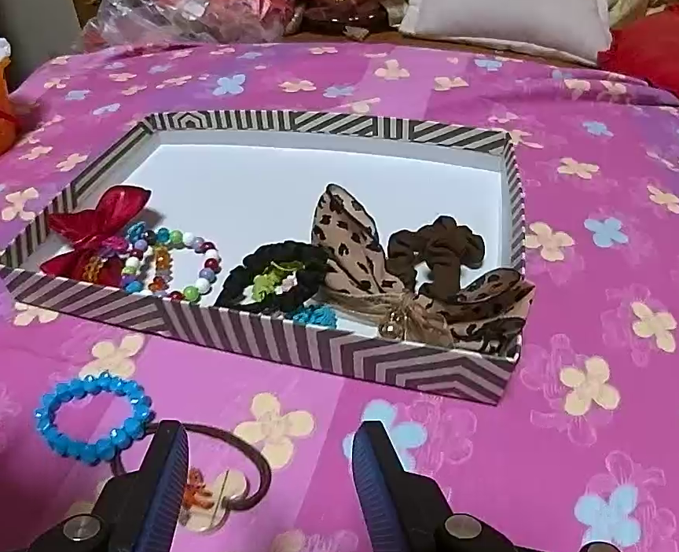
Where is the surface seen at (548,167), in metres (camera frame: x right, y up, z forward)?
(0.187, 0.097, 0.397)

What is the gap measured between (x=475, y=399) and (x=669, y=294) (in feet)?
0.582

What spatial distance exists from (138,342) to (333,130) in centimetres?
23.7

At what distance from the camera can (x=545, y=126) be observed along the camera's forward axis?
1.506 feet

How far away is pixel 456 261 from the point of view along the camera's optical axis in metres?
0.269

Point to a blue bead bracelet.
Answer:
[93, 419]

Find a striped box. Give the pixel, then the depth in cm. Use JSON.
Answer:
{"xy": [258, 332], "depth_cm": 23.2}

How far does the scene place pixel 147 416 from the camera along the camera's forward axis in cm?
22.0

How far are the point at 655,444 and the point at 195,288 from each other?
276 mm

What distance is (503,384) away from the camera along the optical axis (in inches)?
8.32

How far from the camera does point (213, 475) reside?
0.203 metres

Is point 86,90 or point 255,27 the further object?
point 255,27

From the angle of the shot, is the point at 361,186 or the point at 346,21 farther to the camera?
the point at 346,21

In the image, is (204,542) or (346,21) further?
(346,21)

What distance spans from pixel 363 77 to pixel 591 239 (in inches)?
14.07

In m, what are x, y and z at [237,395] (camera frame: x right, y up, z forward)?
(-0.051, -0.060, 0.236)

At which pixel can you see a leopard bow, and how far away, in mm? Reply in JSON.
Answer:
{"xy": [359, 257], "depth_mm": 267}

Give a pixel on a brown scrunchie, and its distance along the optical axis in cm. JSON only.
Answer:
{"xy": [438, 248], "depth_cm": 27.0}

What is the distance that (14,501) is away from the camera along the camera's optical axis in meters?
0.184

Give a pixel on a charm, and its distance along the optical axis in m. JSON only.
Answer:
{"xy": [225, 483], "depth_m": 0.196}

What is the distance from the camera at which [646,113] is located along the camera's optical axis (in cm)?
51.0

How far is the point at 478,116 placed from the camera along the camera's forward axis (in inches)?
18.11
